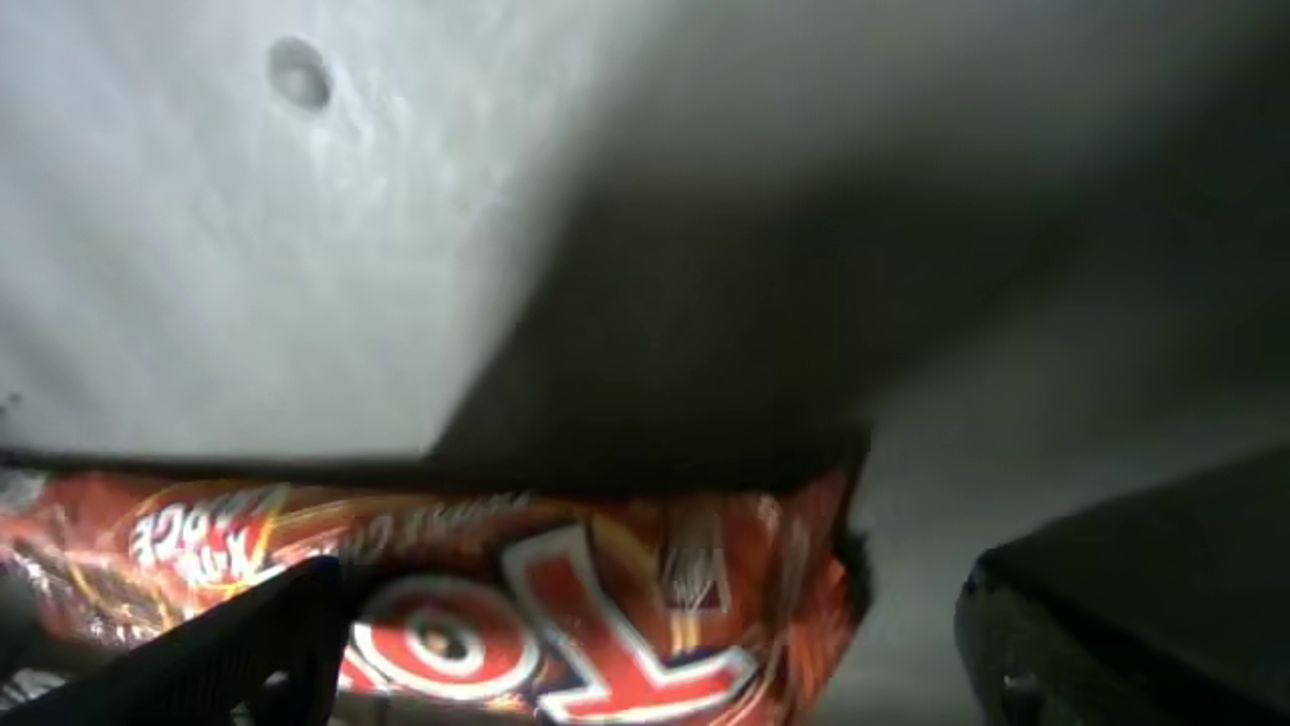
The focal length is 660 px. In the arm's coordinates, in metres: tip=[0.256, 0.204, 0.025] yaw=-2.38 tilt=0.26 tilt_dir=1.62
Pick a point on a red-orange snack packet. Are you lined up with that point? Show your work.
Red-orange snack packet: at (506, 587)
Going straight down, the gripper lands at: (642, 596)
Offset right in the picture ≈ -0.017 m
Offset up in the picture ≈ 0.008 m
Picture right, in the arm's axes = (cos(yaw), sin(yaw)) = (cos(-2.38), sin(-2.38)) = (-0.724, -0.690)
Picture up, in the arm's axes = (-sin(yaw), cos(yaw)) = (0.690, -0.724)
Move = offset right × picture right + offset up × picture up = -0.017 × (-0.724, -0.690) + 0.008 × (0.690, -0.724) = (0.018, 0.006) m
Goal = tip + move = (0.256, 0.204) + (0.018, 0.006) = (0.274, 0.210) m
Length of the move = √(0.018² + 0.006²) = 0.019 m
Lined up (within 0.02 m)? 0.019 < 0.02, so yes
